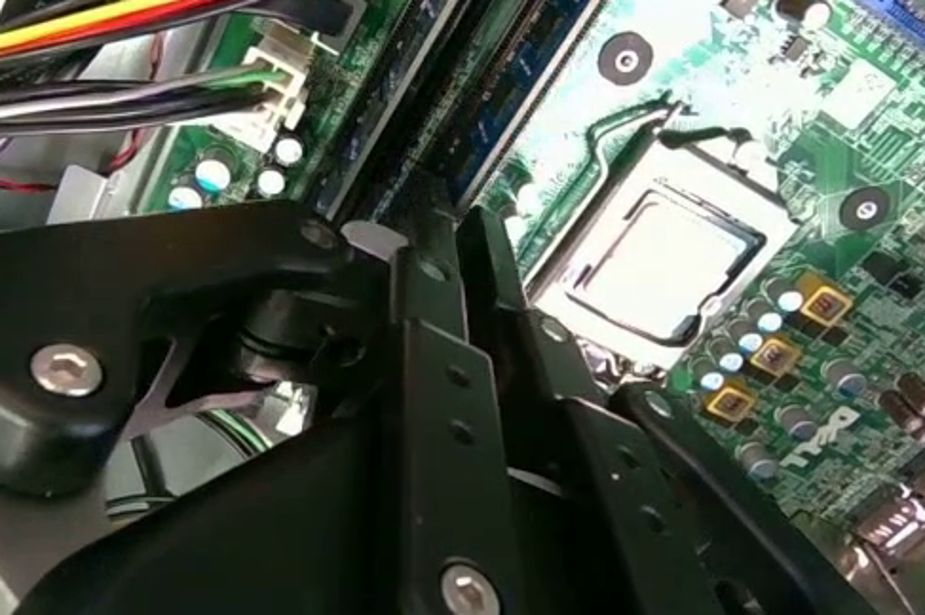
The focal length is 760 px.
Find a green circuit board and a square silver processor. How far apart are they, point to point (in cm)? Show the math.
Green circuit board: pixel (851, 114), depth ~ 17.1 cm
Square silver processor: pixel (669, 242), depth ~ 18.2 cm
Difference in the image plane ~ 4.8 cm
Depth difference = 18.2 - 17.1 = 1.1 cm
Distance = sqrt(difference in the image plane**2 + depth difference**2) = sqrt(4.8**2 + 1.1**2) = 4.9 cm
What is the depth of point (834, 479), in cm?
23.1
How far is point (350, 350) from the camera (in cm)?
11.5
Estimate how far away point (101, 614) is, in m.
0.06
